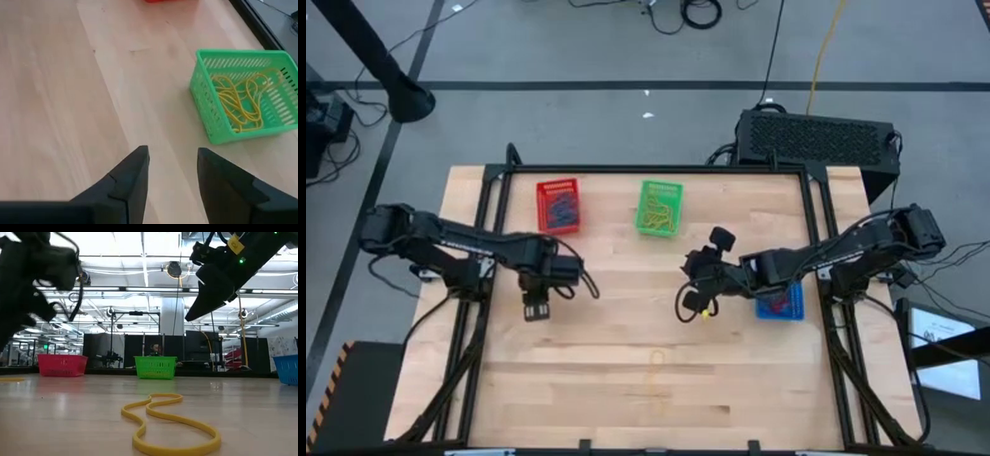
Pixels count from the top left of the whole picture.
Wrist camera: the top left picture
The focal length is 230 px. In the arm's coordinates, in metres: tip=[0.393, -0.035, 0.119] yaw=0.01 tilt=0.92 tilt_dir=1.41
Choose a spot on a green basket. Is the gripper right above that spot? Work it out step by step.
Green basket: at (256, 94)
Spot straight below the gripper: (134, 202)
Offset right in the picture ≈ 0.176 m
Offset up in the picture ≈ 0.160 m
Picture right, in the arm's axes = (cos(yaw), sin(yaw)) = (cos(0.01), sin(0.01)) = (1.000, 0.010)
Picture up, in the arm's axes = (-sin(yaw), cos(yaw)) = (-0.010, 1.000)
Move = offset right × picture right + offset up × picture up = 0.176 × (1.000, 0.010) + 0.160 × (-0.010, 1.000) = (0.174, 0.162) m
Goal = tip + move = (0.393, -0.035) + (0.174, 0.162) = (0.567, 0.127) m
Distance to move = √(0.174² + 0.162²) = 0.238 m
Lined up (within 0.02 m)? 0.238 ≥ 0.02, so no
